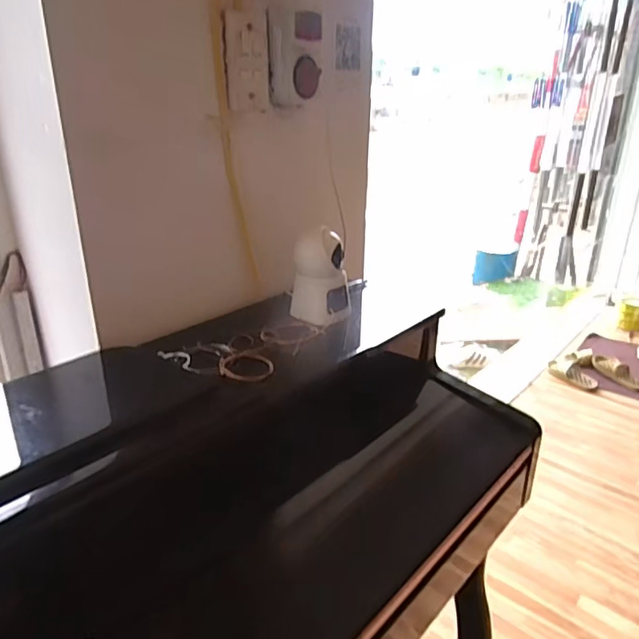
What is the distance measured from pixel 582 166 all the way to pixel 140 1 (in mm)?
1830

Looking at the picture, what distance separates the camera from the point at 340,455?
75.9 centimetres

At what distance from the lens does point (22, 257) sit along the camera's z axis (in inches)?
30.46

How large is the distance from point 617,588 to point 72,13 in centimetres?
171.8

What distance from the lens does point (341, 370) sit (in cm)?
74.0

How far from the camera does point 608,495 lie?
1773 millimetres

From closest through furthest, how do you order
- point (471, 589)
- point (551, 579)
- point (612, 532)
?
point (471, 589) → point (551, 579) → point (612, 532)

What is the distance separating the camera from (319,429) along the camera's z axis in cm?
71.6

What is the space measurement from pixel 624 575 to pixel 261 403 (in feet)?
4.54

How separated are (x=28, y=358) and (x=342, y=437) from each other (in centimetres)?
49.4

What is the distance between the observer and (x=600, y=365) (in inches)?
96.38

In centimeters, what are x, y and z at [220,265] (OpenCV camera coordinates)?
(-14.6, -8.0, 79.0)

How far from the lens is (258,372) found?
0.64 metres

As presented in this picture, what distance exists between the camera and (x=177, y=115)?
694 mm

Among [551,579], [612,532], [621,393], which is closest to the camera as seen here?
[551,579]

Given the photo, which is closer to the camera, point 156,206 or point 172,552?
point 172,552

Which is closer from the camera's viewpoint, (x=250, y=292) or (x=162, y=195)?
(x=162, y=195)

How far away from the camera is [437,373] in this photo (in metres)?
0.85

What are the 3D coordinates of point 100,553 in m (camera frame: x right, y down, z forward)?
(-0.202, 0.217, 0.498)

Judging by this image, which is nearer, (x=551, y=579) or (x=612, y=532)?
(x=551, y=579)

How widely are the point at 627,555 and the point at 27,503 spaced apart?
5.451 feet

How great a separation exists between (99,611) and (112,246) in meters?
0.41

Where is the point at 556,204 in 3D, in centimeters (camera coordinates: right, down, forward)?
(92.5, -44.9, 209.7)
